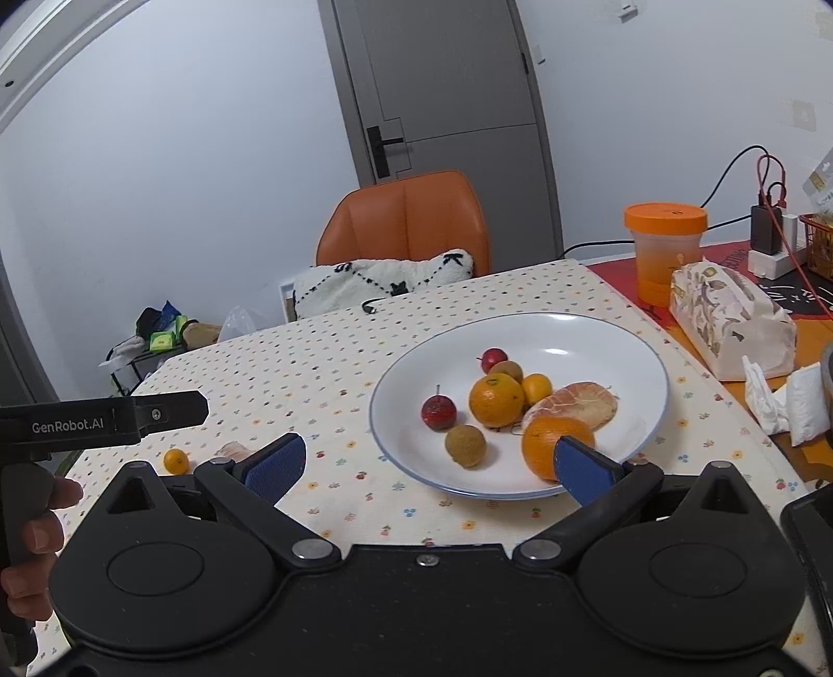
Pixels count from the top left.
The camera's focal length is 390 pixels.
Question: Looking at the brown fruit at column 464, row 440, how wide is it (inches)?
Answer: Approximately 0.9 in.

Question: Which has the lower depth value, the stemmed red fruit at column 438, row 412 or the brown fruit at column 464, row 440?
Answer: The brown fruit.

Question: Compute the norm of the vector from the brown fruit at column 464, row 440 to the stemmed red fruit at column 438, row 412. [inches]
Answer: Approximately 1.7 in.

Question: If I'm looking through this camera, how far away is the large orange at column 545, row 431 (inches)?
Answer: Approximately 8.0 in.

